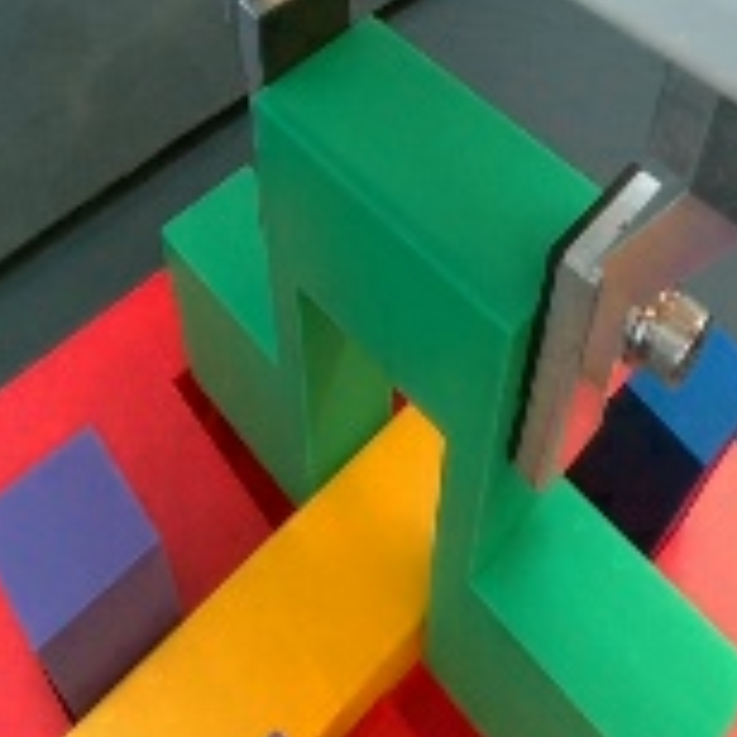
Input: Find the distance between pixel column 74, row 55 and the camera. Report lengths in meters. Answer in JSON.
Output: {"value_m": 0.337}
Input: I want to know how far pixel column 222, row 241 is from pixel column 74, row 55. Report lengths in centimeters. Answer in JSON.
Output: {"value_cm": 18.0}
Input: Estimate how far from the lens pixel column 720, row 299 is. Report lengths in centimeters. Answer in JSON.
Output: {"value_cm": 35.0}
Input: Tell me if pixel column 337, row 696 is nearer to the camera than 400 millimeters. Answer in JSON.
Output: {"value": true}
